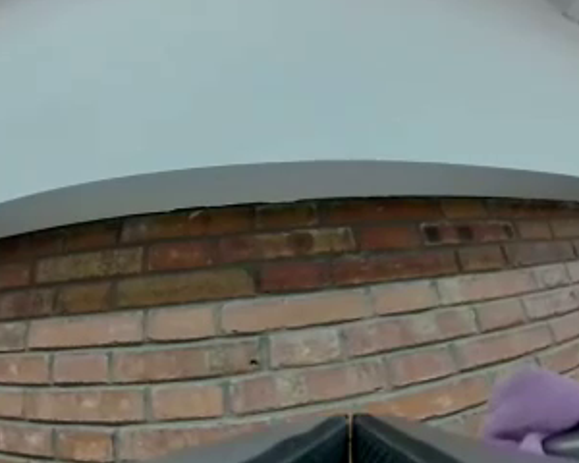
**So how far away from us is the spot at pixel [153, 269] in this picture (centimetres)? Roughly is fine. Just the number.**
47

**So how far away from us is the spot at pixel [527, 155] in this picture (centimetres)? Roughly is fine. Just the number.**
42

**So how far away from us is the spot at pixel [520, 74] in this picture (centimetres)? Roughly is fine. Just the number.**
56

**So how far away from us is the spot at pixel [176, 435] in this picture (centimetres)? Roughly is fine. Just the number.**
35

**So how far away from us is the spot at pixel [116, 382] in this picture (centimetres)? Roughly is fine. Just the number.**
39

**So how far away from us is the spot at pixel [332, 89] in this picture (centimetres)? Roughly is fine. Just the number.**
46

